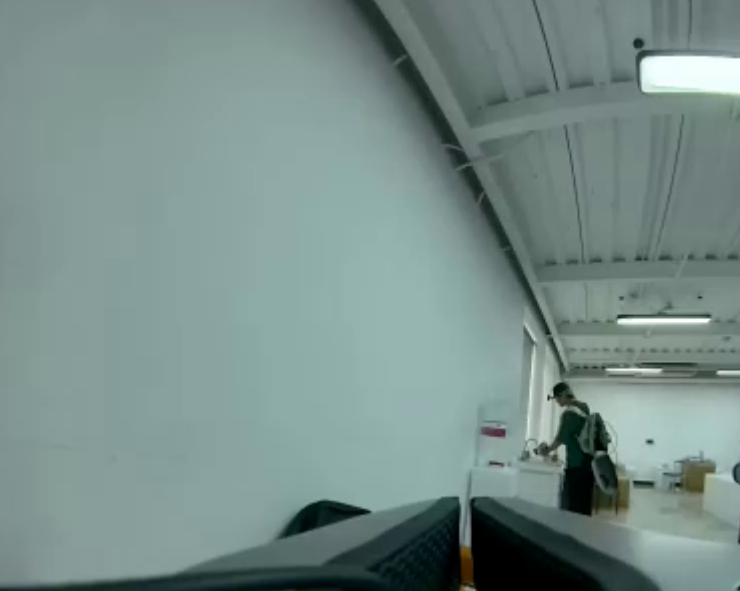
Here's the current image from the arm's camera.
<question>Okay, the dark hump located at (321, 517) versus the spot at (670, 389): which one's closer to the camera?</question>
<answer>The dark hump located at (321, 517).</answer>
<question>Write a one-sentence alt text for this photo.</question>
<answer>A person in a dark cap wearing a backpack stands at a white counter in a large white room, seen past the dark gripper jaws in the foreground.</answer>
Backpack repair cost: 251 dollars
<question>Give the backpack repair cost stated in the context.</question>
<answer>The backpack repair cost is 251 dollars.</answer>
<question>Estimate how far the spot at (512, 371) lies from the dark hump located at (321, 517) in the physical scene.</question>
<answer>About 2.27 m.</answer>
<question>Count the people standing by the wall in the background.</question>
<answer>Just one person</answer>
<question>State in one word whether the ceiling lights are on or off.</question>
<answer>On</answer>
<question>What's the distance to the spot at (542, 267) from the camera position?</question>
<answer>About 2.75 m.</answer>
<question>Estimate the distance from the camera to the spot at (556, 87).</question>
<answer>About 1.27 m.</answer>
